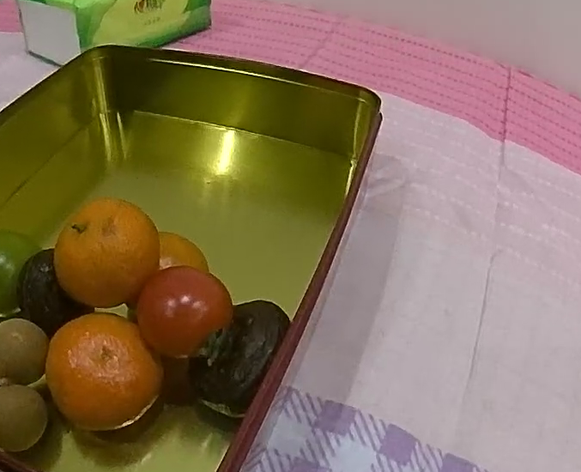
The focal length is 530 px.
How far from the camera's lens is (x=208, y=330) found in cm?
16.1

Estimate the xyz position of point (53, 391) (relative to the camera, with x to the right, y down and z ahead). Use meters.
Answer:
(-0.078, 0.050, 0.156)

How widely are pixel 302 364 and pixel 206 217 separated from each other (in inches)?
3.69

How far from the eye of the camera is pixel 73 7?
1.099 ft

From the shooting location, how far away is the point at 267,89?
0.292 metres

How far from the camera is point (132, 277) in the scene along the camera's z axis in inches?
6.58

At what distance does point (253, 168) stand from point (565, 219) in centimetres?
19.1

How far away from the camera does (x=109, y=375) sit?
0.156 m

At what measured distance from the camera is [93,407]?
0.153 metres

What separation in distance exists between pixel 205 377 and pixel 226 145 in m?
0.174

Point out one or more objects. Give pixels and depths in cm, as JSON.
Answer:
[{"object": "rectangular gold-lined metal tin", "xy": [271, 96], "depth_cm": 29.4}, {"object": "checked cloth", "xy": [494, 465], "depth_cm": 17.9}]

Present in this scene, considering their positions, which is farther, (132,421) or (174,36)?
(174,36)

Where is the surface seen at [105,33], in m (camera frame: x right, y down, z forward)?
(-0.129, -0.158, 0.364)

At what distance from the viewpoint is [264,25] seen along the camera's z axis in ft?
1.523

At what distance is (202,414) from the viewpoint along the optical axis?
0.181 metres

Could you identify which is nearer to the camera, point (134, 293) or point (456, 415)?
point (134, 293)

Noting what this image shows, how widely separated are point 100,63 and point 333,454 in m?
0.258

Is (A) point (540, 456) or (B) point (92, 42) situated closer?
(A) point (540, 456)
